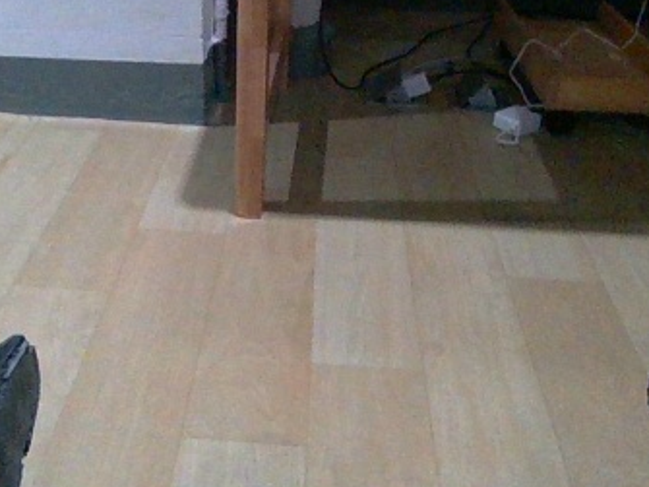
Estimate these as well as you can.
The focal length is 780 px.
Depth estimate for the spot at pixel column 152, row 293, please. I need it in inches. 36.7
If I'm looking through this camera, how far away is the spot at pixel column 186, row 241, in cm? 102.8
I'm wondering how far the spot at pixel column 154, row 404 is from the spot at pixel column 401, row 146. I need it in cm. 68.4
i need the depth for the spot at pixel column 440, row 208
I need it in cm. 114.7
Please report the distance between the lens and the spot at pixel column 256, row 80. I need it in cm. 92.3
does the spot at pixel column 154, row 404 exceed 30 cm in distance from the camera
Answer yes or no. yes
